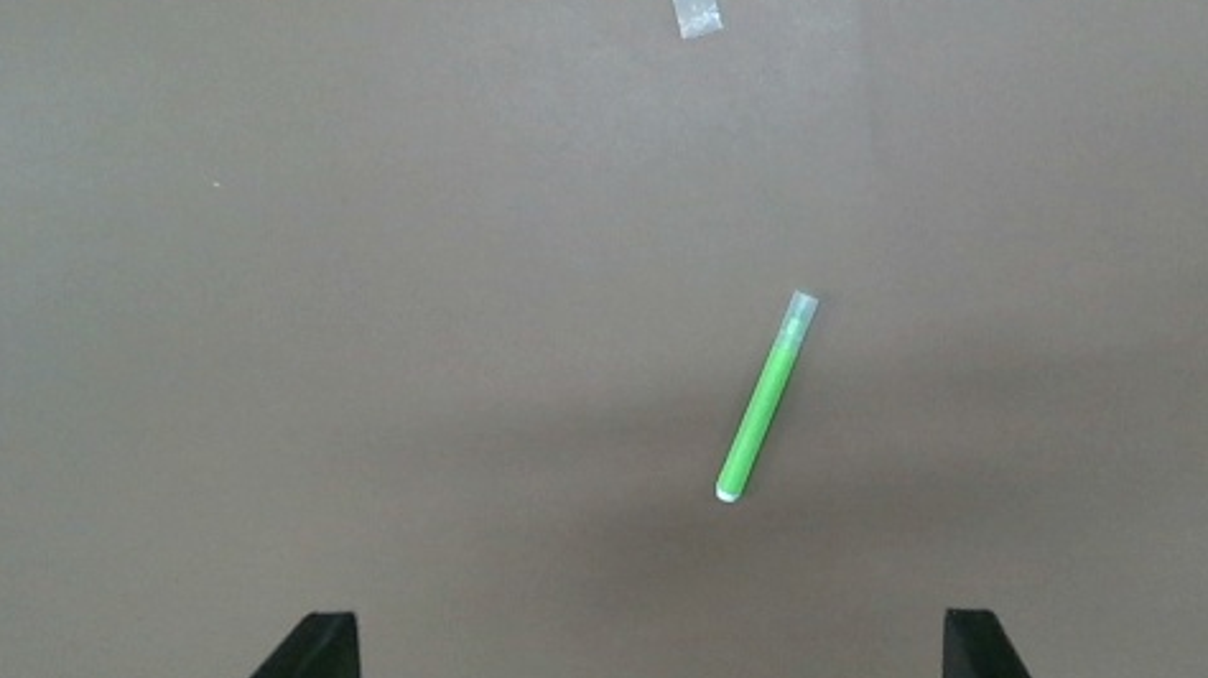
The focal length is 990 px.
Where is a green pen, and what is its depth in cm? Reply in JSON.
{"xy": [786, 350], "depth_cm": 57.5}
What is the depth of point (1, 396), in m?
0.601
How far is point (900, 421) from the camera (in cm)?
58.5
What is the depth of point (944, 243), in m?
0.575
